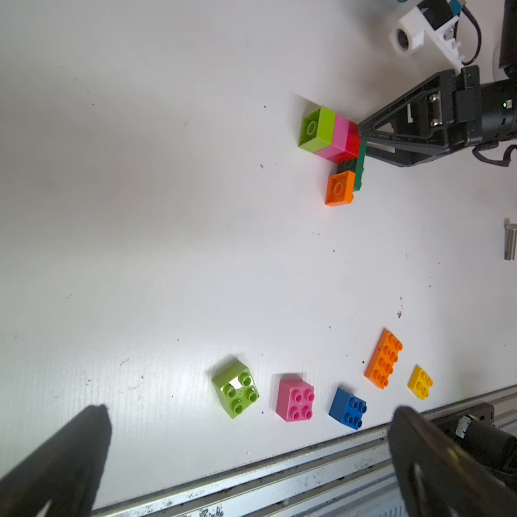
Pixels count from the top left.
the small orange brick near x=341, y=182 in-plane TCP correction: 10.3 cm right, 1.5 cm up.
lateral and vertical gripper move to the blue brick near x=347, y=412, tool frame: 11.1 cm right, 20.2 cm down.
